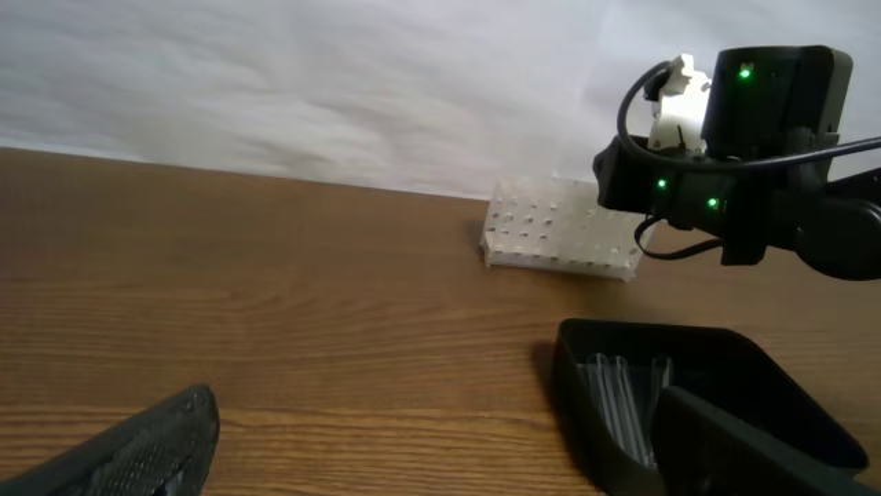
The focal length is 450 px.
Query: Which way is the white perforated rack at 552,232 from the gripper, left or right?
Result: right
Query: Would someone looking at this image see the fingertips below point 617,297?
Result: yes
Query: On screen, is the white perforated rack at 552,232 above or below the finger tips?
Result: above
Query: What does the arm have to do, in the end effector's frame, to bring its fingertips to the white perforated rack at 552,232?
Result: right by 110 mm, down by 130 mm and forward by 386 mm
